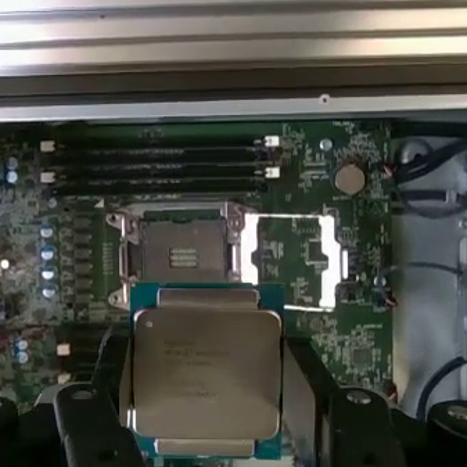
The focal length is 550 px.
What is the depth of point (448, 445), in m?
0.105
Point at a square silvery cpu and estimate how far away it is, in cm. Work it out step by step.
Position in the image: (201, 379)
Endpoints: (206, 286), (206, 455)
Size in pixels = 455 - 286 = 169 px
Physical size ≈ 4.9 cm
Distance = focal length × physical size / size in pixels = 550 × 4.9 / 169 = 15.9 cm
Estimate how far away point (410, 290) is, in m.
0.390
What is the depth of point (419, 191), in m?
0.389
